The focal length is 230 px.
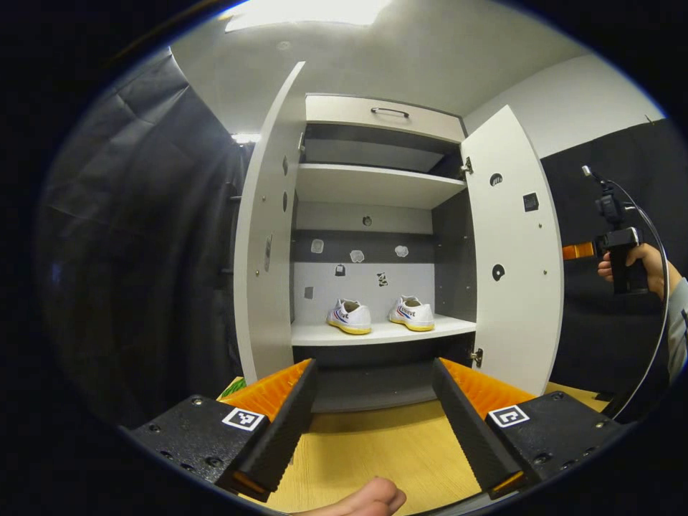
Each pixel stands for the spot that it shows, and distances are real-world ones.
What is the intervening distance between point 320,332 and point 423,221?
1.745 feet

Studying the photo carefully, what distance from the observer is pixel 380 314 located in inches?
28.15

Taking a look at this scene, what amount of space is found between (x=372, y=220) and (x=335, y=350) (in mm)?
486

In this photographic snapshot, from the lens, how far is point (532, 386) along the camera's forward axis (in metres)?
0.246

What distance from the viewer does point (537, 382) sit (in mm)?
237

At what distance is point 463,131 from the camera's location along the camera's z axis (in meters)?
0.554

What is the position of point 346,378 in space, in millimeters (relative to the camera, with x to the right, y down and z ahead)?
(-4, 385, 563)

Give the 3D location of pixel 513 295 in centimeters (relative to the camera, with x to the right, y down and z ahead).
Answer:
(32.6, 8.4, 35.0)

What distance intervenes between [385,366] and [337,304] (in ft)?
0.949

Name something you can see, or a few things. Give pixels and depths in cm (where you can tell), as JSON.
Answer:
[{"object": "pale wood-grain tabletop", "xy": [380, 448]}, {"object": "dark bar handle", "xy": [389, 112], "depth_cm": 53.8}]

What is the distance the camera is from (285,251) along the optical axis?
42.0 cm

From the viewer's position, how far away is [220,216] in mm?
973

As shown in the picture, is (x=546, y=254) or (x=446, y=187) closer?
(x=546, y=254)

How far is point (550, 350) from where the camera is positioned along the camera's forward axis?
0.759 feet

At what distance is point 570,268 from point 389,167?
3.424ft

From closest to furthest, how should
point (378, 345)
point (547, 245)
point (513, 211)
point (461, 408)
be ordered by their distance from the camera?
point (461, 408) < point (547, 245) < point (513, 211) < point (378, 345)

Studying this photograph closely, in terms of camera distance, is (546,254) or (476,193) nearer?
(546,254)

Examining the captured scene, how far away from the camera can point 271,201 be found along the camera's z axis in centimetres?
29.1
